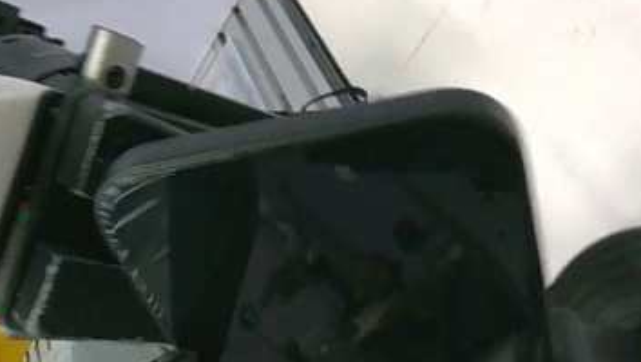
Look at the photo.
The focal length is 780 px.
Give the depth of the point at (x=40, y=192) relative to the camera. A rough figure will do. 188 mm.
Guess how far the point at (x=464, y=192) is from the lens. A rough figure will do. 127 mm.
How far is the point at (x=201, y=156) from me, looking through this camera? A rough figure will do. 127 mm.
